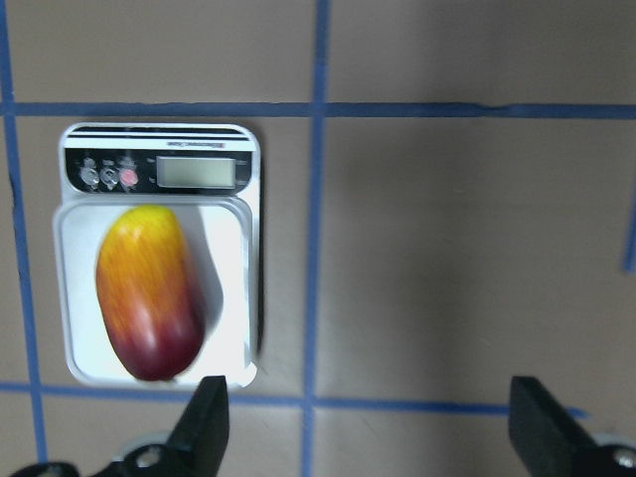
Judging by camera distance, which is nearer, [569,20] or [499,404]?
[569,20]

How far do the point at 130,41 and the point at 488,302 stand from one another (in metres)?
0.342

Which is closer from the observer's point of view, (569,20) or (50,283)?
(569,20)

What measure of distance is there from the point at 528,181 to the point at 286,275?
0.661 feet

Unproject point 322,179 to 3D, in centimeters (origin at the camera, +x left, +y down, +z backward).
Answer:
(0.3, -4.5, -36.1)

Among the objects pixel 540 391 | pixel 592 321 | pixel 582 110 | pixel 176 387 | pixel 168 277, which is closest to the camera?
pixel 540 391

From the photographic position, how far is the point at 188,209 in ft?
1.159

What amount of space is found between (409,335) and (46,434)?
13.48 inches

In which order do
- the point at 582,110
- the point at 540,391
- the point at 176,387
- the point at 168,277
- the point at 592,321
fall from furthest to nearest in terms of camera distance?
the point at 176,387 → the point at 592,321 → the point at 582,110 → the point at 168,277 → the point at 540,391

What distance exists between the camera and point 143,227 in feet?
1.040

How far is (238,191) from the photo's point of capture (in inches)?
13.91

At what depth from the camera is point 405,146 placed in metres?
0.354

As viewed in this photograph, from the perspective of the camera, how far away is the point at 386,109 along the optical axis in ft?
1.144

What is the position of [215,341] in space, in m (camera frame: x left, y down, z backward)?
(0.089, 0.084, -0.375)

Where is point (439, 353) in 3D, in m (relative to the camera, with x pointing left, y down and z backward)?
(-0.094, 0.097, -0.386)

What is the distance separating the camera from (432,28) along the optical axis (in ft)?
1.101

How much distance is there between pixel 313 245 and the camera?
0.372 meters

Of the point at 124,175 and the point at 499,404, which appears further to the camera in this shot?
the point at 499,404

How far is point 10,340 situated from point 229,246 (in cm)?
22.2

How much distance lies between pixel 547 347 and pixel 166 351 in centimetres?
29.7

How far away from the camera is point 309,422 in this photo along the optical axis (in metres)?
0.406

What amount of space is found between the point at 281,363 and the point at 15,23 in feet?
1.100

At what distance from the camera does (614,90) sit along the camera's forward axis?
33.9cm
